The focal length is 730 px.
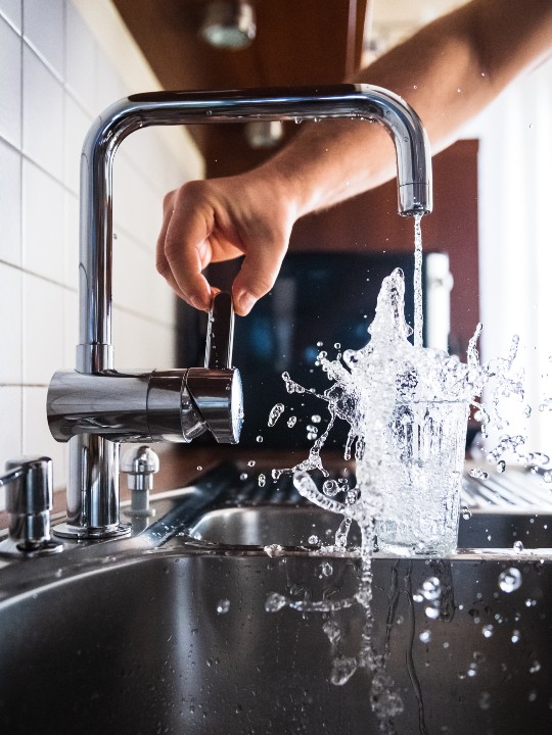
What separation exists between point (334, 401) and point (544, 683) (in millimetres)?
546

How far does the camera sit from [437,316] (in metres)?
1.10

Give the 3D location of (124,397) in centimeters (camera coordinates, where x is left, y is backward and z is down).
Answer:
(11, -55, 2)

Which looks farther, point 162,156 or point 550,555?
point 162,156

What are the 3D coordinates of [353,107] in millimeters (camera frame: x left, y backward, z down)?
(-62, -589, -209)

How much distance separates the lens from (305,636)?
1.82 ft

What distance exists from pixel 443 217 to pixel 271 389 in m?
0.37

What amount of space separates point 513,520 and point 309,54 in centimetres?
73

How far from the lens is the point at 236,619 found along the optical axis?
0.56 metres

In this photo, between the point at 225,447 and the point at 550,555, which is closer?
the point at 550,555

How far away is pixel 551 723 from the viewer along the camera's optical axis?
53cm

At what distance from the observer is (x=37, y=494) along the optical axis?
51 centimetres

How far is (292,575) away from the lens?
57cm

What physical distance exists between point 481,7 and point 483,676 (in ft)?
3.09

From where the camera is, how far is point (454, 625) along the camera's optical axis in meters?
0.56

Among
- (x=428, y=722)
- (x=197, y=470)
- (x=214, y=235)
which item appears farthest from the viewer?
(x=197, y=470)

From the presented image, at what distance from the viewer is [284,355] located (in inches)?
42.4

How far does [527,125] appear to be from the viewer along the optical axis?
118 cm

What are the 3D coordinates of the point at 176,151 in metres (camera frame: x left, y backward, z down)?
(0.14, -1.05, -0.31)

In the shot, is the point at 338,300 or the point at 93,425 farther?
the point at 338,300

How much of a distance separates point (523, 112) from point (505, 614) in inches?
35.1

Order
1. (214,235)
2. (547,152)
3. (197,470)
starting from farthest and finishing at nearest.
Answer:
(547,152) > (197,470) > (214,235)

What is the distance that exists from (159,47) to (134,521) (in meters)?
0.72
